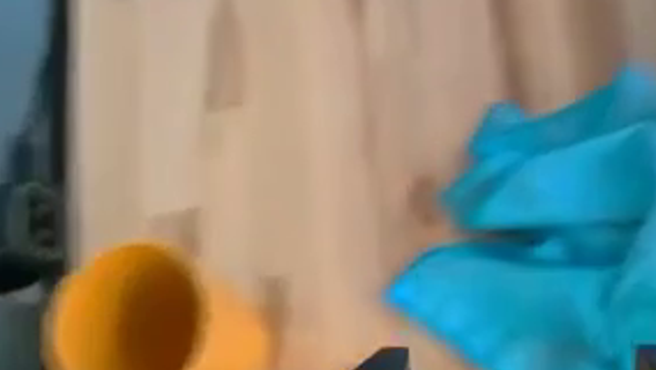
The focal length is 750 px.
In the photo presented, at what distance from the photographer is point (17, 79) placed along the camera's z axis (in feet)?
5.793

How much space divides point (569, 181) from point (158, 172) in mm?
289

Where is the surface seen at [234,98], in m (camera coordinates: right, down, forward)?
(-0.063, -0.061, 0.563)

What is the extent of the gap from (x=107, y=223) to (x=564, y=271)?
12.62 inches

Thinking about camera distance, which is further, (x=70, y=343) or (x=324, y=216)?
(x=324, y=216)

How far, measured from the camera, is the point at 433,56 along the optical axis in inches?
20.76

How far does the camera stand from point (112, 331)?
0.425 meters

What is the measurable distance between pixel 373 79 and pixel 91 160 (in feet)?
0.700

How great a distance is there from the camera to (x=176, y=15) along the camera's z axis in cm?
60.2

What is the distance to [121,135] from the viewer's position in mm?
582

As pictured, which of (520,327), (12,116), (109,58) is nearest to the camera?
(520,327)

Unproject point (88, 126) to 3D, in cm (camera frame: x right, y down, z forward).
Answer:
(-17.0, -4.1, 59.2)

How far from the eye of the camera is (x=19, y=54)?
1785 mm

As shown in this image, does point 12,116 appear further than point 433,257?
Yes

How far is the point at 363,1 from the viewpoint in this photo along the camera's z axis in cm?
55.9

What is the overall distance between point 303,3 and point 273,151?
0.381 ft

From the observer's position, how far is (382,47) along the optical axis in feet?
1.776

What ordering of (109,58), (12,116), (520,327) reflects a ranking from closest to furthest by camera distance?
(520,327) → (109,58) → (12,116)

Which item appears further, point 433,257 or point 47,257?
point 47,257

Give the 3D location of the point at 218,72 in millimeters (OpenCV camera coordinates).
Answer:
(-75, -80, 575)

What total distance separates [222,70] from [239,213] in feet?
0.367

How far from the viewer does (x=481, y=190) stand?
1.537 feet

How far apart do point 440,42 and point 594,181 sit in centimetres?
15.6
